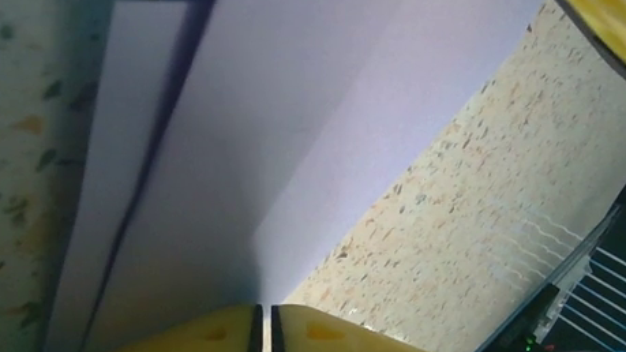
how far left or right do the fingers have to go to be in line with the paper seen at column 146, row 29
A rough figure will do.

left 12 mm

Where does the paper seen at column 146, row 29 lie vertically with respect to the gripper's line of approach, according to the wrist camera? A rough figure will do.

up 59 mm

